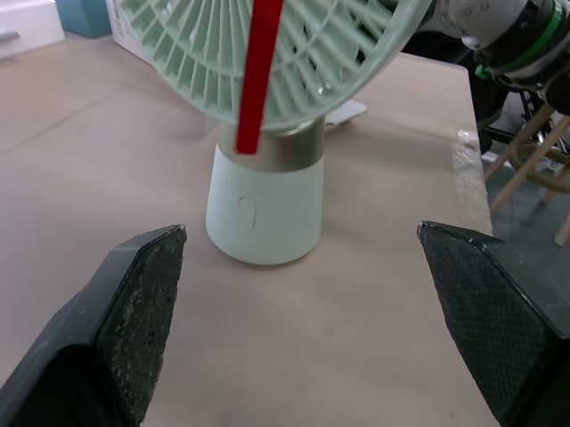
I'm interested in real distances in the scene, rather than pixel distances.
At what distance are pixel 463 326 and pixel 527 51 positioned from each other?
0.999ft

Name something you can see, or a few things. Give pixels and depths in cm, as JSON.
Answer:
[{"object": "red strip", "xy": [259, 71], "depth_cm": 12.5}]

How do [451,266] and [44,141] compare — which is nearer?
[451,266]

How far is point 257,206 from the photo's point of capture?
202 millimetres

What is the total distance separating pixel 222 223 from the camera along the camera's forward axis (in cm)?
21.6

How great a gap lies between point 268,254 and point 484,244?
0.152 m

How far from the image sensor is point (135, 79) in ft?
1.298

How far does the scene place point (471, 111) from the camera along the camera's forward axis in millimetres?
465

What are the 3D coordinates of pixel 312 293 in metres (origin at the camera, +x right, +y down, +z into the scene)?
(0.015, 0.049, 0.211)

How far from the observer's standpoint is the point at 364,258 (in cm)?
24.0

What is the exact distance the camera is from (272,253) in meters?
0.218

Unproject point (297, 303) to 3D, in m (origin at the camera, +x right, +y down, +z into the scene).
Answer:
(0.006, 0.053, 0.204)

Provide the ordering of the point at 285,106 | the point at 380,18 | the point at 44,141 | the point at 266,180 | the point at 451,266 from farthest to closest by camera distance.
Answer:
the point at 44,141
the point at 266,180
the point at 285,106
the point at 380,18
the point at 451,266

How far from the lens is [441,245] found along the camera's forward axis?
89mm

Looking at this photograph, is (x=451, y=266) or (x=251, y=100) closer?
(x=451, y=266)

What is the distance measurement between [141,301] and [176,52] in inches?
4.95

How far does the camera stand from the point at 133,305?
66 millimetres
